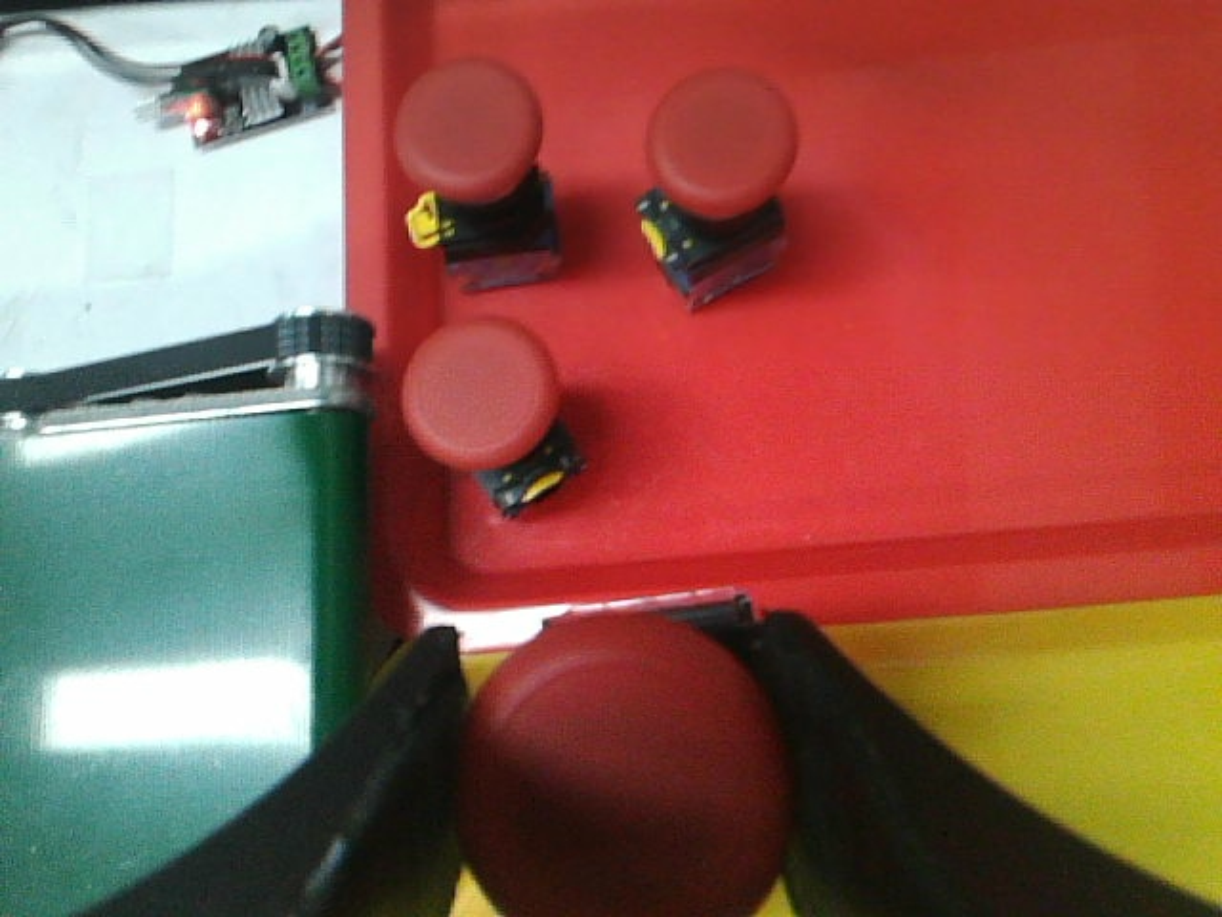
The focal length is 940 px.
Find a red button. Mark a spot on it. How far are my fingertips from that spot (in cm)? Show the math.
Where the fingertips would meet: at (629, 694), depth ≈ 11.7 cm
Red button: at (722, 128), depth ≈ 23.9 cm
Forward = object depth − fingertip depth = 23.9 − 11.7 = 12.2 cm
Right of the fingertips ≈ 2.7 cm
Down from the fingertips ≈ -11.0 cm
Straight-line distance = √(forward² + right² + down²) = √(12.2² + 2.7² + (-11.0)²) = 16.6 cm
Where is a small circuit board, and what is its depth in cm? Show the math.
Location: (264, 85)
Edge pixels: (233, 48), (259, 130)
Size in the image = √((259 − 233)² + (130 − 48)²) = 86 px
Actual size ≈ 3.2 cm
Depth = focal length × actual size / size in the image = 940 × 3.2 / 86 = 35.0 cm
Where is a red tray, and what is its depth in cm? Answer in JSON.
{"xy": [957, 411], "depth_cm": 29.6}
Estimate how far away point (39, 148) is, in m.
0.34
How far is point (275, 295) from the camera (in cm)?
32.3
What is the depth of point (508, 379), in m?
0.23
